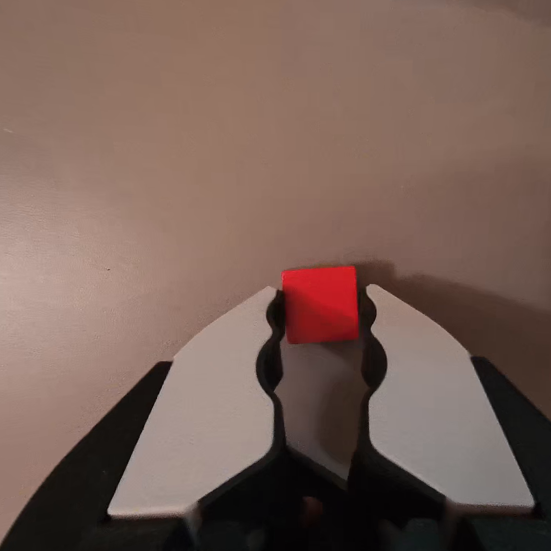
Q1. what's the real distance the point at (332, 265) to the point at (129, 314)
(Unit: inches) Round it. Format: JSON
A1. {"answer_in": 3}

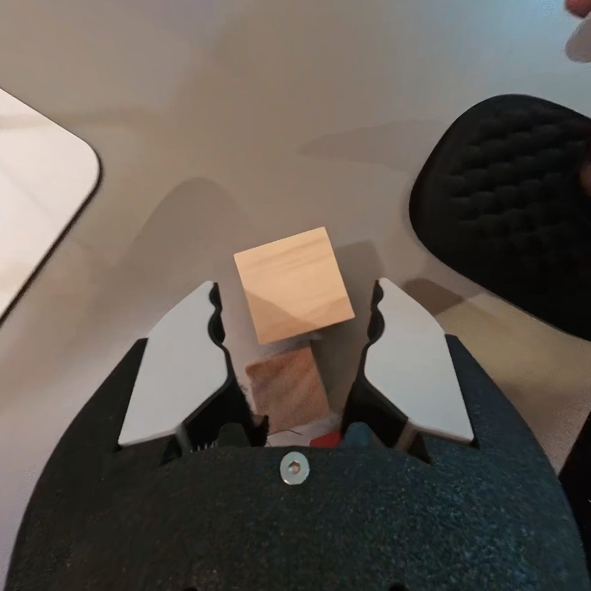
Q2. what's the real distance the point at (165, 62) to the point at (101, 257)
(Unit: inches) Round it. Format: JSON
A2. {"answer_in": 7}

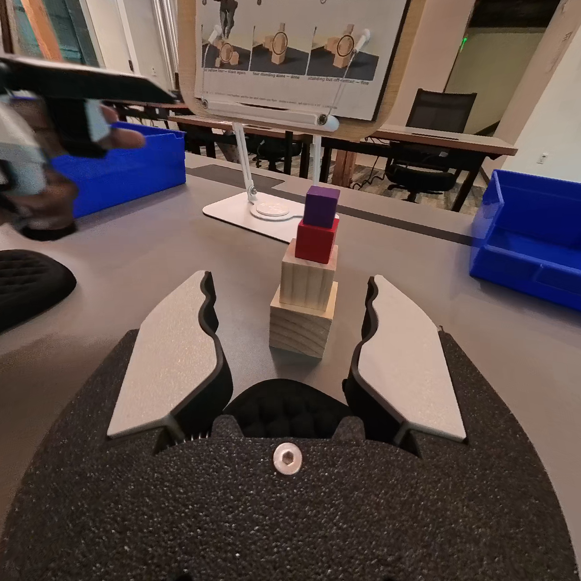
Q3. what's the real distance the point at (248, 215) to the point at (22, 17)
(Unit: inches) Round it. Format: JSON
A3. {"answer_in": 262}

